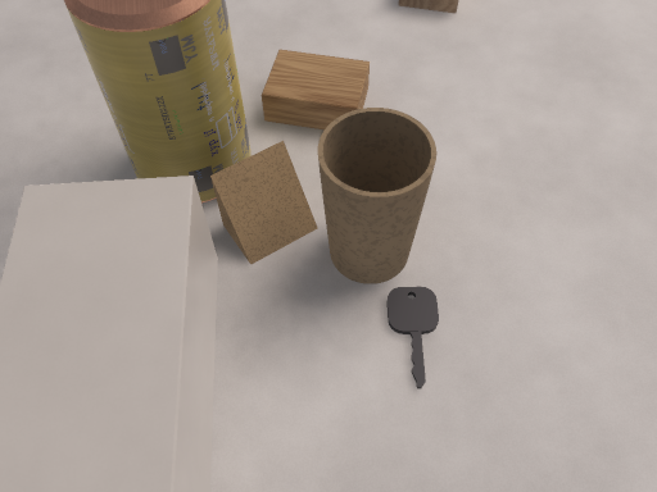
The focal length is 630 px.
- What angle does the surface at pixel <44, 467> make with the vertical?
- 90°
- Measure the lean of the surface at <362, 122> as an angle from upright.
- 3°
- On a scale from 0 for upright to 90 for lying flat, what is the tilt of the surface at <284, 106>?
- 0°
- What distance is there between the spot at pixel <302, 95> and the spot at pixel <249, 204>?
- 83 mm
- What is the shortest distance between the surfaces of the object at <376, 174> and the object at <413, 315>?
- 7 mm
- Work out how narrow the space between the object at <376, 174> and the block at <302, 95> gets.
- 59 mm
